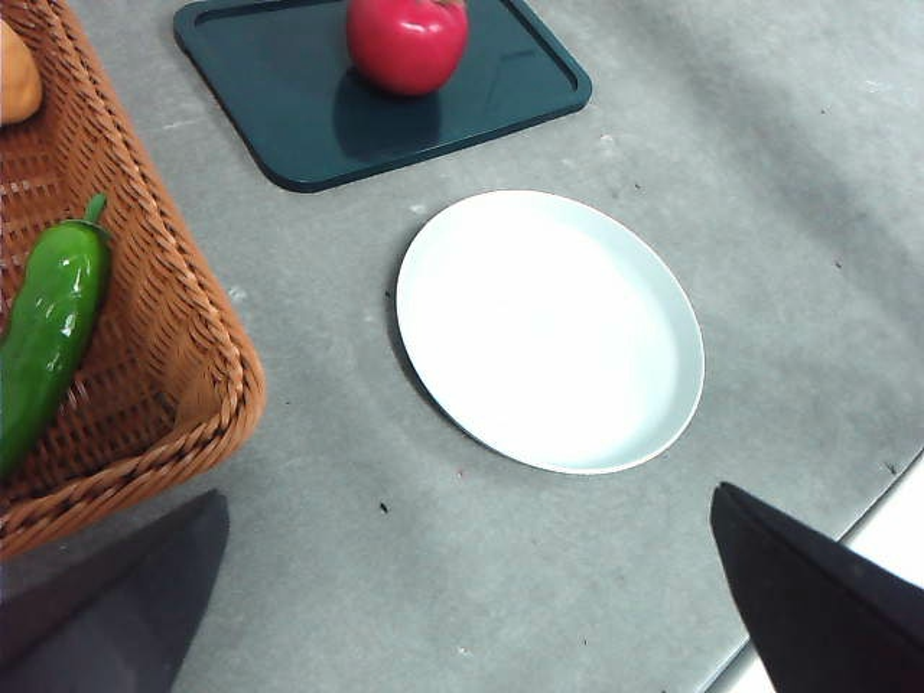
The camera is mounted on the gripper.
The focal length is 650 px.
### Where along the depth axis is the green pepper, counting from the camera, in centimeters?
27.8 cm

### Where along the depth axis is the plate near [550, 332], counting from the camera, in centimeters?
38.8 cm

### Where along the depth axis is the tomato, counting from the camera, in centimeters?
40.6 cm

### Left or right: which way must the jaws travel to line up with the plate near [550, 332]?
right

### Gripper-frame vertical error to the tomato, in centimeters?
up: 10.4 cm

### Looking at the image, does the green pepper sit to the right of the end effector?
nope

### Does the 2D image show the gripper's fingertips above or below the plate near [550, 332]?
below

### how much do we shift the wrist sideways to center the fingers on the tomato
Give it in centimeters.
left: 4.2 cm

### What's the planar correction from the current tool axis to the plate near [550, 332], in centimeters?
right: 4.5 cm, down: 5.7 cm

